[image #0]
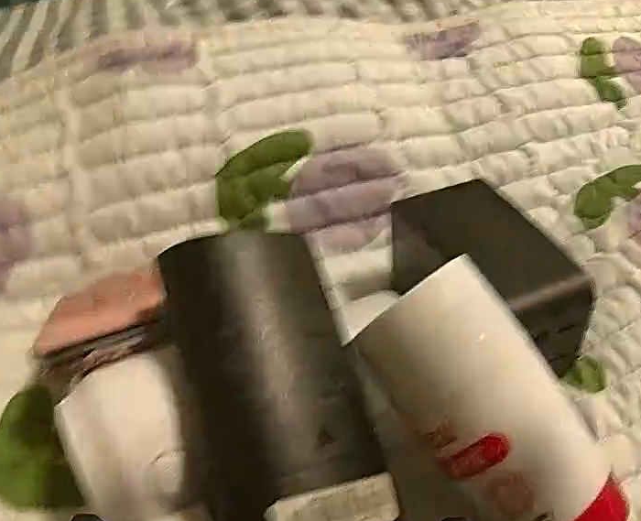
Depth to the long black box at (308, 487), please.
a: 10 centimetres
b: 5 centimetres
a: 10 centimetres
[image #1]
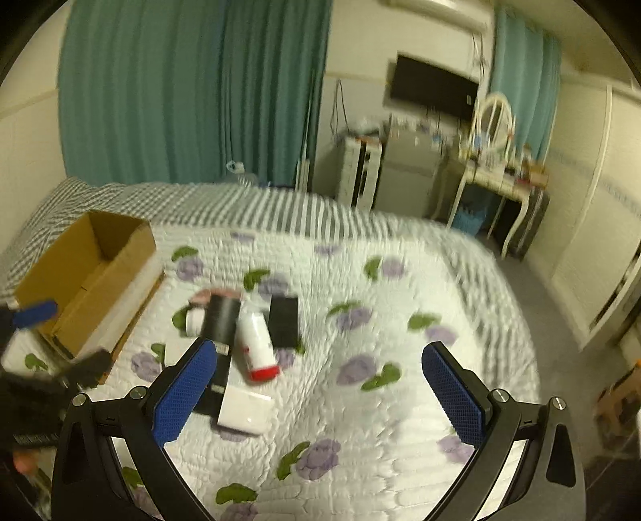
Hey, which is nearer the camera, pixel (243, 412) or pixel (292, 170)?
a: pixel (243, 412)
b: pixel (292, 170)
a: pixel (243, 412)
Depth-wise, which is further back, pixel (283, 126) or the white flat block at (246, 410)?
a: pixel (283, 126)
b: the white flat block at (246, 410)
a: pixel (283, 126)
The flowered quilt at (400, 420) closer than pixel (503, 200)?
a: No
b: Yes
b: Yes
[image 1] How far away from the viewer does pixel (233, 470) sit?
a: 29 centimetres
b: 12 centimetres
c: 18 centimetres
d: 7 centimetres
c: 18 centimetres
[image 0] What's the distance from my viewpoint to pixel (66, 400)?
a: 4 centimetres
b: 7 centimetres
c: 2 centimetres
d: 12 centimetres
d: 12 centimetres
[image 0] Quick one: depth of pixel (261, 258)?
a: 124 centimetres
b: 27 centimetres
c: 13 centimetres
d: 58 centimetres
c: 13 centimetres
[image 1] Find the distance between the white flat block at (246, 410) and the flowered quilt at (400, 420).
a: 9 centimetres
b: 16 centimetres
b: 16 centimetres
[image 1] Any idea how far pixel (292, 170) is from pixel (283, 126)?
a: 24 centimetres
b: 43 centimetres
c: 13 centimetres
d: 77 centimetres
b: 43 centimetres
